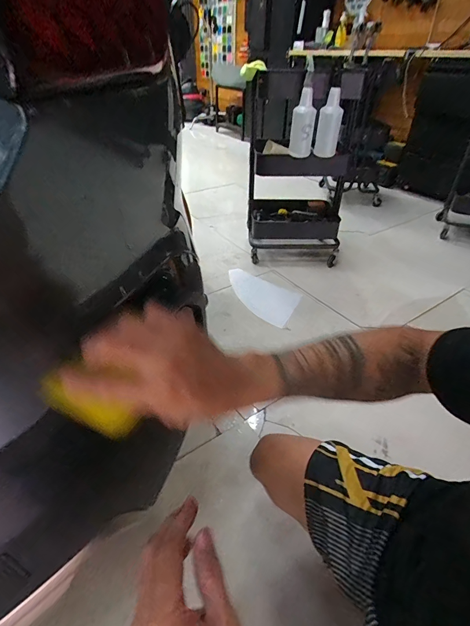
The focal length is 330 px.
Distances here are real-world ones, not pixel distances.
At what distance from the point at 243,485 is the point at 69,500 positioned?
53.4cm

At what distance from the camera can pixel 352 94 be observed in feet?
3.956

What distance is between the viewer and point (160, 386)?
23.8cm

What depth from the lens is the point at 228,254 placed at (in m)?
1.656

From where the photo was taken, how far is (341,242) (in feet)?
5.528

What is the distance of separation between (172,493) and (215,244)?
1.205 metres

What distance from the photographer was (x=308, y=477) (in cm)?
58.5

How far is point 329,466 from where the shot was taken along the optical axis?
573 mm

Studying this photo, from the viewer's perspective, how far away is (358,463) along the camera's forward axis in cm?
55.8

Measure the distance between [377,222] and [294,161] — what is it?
1.081m

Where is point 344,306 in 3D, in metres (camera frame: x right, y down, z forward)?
(0.437, -0.024, 1.329)

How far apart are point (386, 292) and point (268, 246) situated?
0.639 metres

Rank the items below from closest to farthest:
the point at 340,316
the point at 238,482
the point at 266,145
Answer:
the point at 238,482, the point at 340,316, the point at 266,145

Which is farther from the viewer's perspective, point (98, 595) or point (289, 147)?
point (289, 147)

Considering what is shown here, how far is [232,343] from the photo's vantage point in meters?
1.243

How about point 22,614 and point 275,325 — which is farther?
point 275,325

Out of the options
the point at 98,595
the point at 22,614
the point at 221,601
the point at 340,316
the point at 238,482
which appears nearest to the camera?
the point at 221,601

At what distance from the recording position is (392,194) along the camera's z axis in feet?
7.775

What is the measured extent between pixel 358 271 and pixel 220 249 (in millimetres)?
684

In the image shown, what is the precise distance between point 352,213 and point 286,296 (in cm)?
115.1

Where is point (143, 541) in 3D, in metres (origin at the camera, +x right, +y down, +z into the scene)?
(-0.185, 0.465, 0.677)

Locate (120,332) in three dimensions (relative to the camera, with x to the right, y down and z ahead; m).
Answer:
(-0.082, 0.014, 0.238)

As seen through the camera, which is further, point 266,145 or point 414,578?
point 266,145
